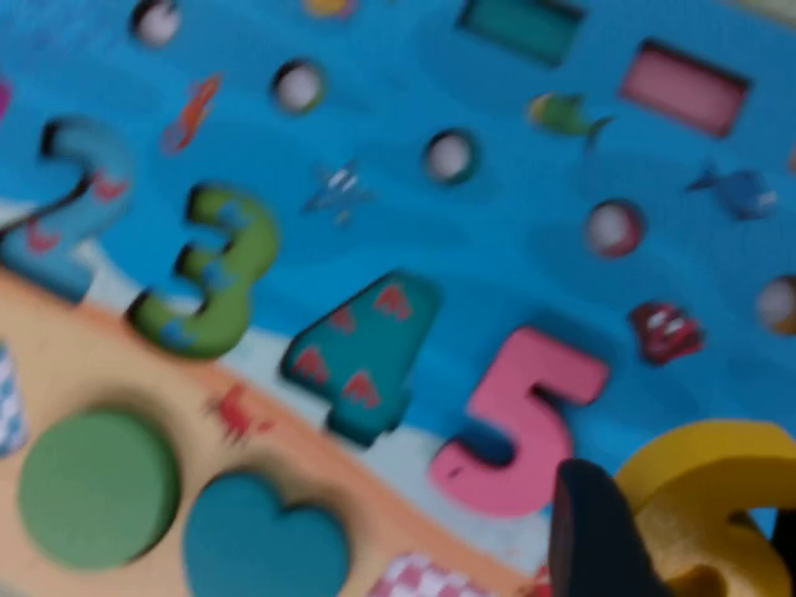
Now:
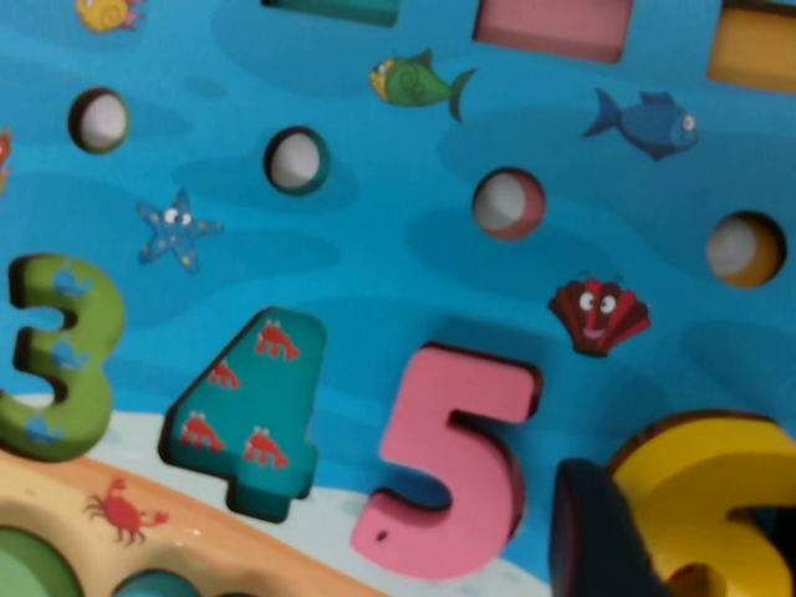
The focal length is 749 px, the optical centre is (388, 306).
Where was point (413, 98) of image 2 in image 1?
[560, 129]
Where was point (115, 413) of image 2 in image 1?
[249, 331]
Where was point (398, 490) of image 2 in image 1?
[470, 441]
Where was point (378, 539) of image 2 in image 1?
[450, 474]
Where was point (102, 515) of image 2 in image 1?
[217, 414]
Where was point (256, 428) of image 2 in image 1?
[361, 369]
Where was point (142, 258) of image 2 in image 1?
[305, 207]
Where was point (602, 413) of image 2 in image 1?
[653, 411]
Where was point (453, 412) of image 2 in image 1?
[535, 384]
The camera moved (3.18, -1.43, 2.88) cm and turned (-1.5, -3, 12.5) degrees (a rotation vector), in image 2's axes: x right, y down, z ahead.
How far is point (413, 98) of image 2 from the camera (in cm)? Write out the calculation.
Match in image 1: (560, 129)
Lens distortion: small
With the camera's turn undone = (560, 129) rotated by (1.5, 3, -12.5) degrees = (557, 68)
Disparity in x = 557 - 413 = 144 px
Pixels from centre = 557 - 388 = 169 px
Depth = (focal length × move right - pixels from centre × move ahead) / disparity = (749 × 3.18 - 169 × 2.88) / 144 = (2381.82 - 486.72) / 144 = 1895.1 / 144 = 13.2 cm
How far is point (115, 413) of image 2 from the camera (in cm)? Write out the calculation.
Match in image 1: (249, 331)
Lens distortion: small
With the camera's turn undone = (249, 331) rotated by (1.5, 3, -12.5) degrees = (296, 336)
Disparity in x = 296 - 115 = 181 px
Pixels from centre = 296 - 388 = -92 px
Depth = (focal length × move right - pixels from centre × move ahead) / disparity = (749 × 3.18 - (-92) × 2.88) / 181 = (2381.82 - (-264.96)) / 181 = 2646.78 / 181 = 14.6 cm
